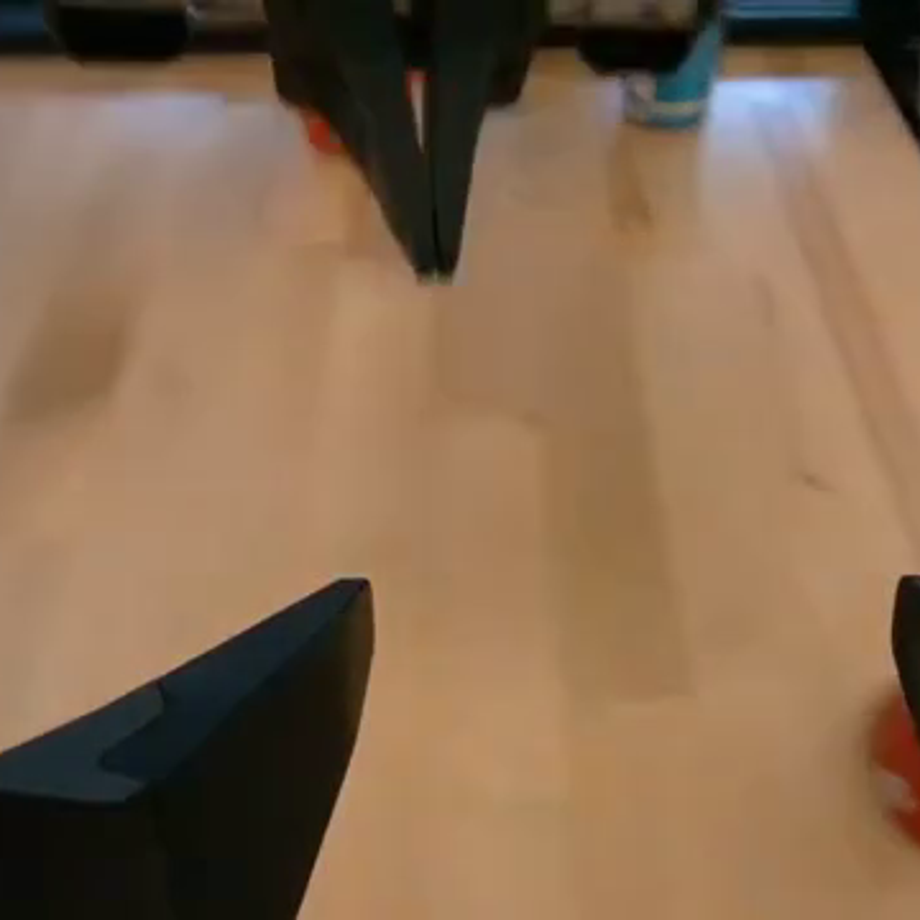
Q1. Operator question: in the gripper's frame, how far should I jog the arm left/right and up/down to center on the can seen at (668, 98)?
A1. right 60 millimetres / up 94 millimetres

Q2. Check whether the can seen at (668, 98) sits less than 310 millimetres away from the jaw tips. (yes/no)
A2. no

